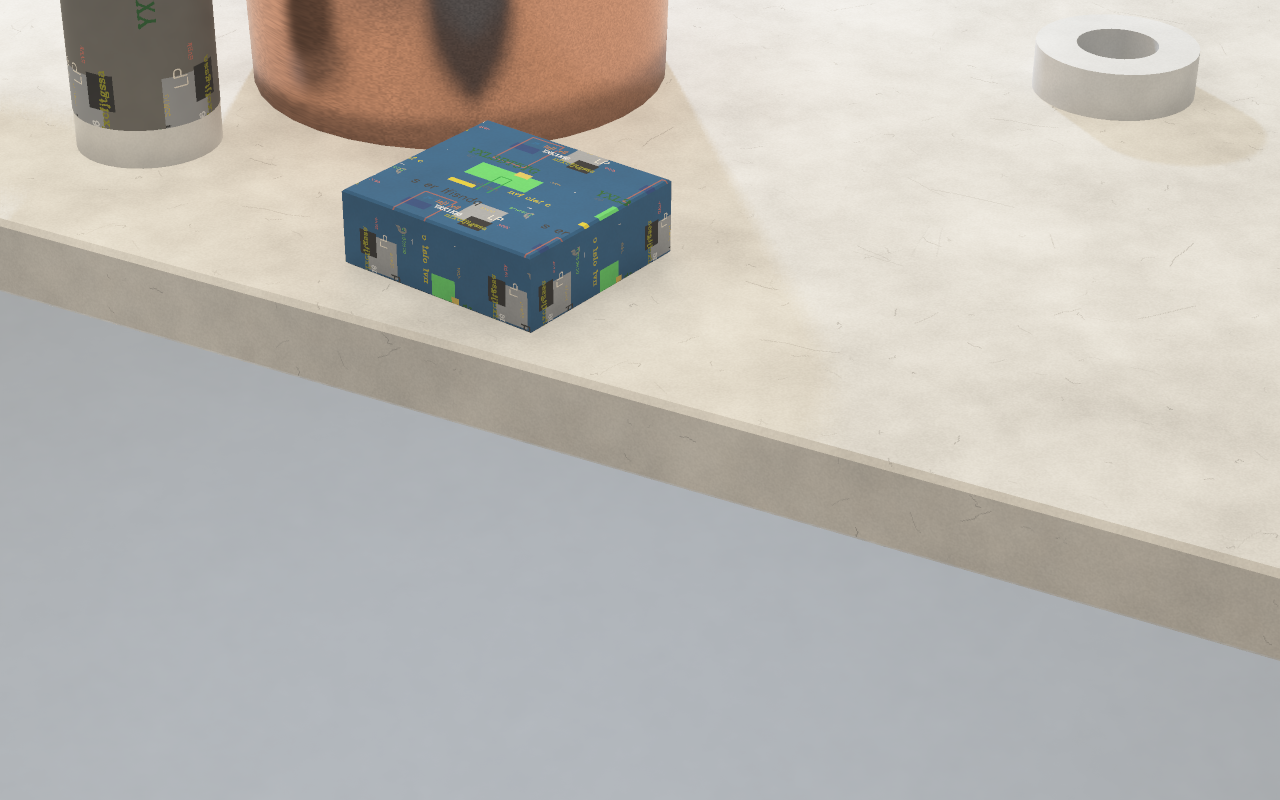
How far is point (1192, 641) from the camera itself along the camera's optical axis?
6.720 ft

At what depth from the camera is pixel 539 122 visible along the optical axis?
92.4 cm

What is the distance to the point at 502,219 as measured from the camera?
806 millimetres

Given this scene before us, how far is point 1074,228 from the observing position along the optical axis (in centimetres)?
86.8

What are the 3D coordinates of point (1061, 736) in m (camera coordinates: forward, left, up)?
(1.936, -0.330, -0.264)

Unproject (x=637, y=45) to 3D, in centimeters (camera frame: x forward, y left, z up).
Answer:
(94.2, 0.1, 13.5)

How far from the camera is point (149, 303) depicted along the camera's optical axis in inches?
33.38

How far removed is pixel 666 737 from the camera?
75.98 inches

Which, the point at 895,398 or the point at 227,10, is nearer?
the point at 895,398

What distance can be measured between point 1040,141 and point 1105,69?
4.1cm

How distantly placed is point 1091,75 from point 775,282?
19.1cm

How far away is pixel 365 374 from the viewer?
0.81m

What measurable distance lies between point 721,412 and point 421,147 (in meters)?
0.22

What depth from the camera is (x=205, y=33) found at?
0.90 meters

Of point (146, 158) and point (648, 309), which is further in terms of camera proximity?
point (146, 158)

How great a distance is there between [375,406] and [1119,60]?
4.892 ft

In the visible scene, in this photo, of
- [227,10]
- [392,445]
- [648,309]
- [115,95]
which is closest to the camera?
[648,309]
